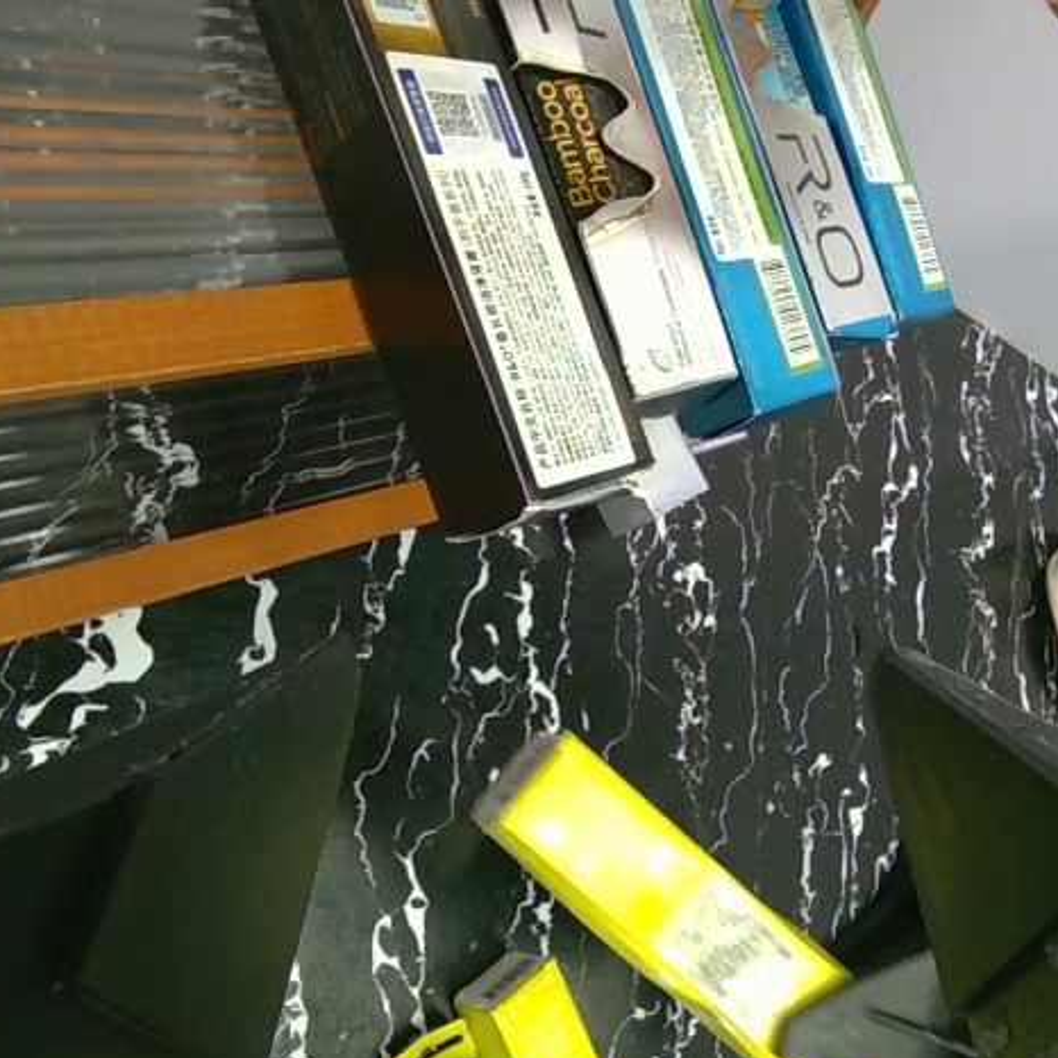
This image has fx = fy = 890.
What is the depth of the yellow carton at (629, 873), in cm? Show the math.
True size ≈ 13.8 cm
Edge pixels: (506, 767), (791, 1013)
Size in pixels = √((791 - 506)² + (1013 - 767)²) = 376 px
Depth = focal length × true size / size in pixels = 890 × 13.8 / 376 = 32.7 cm
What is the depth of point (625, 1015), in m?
0.443
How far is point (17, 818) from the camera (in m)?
0.073
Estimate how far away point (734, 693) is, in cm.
53.0
